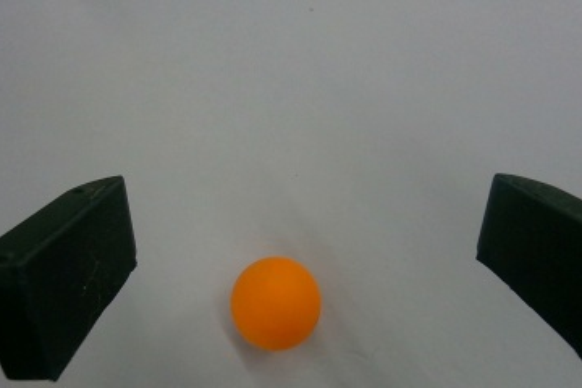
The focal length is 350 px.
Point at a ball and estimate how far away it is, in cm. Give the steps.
Location: (275, 303)
Endpoints: (275, 256), (275, 350)
Size in the image = 350 - 256 = 94 px
True size ~ 3.8 cm
Depth = focal length * true size / size in the image = 350 * 3.8 / 94 = 14.1 cm
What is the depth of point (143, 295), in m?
0.175
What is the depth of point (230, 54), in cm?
25.2
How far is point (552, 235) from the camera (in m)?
0.070
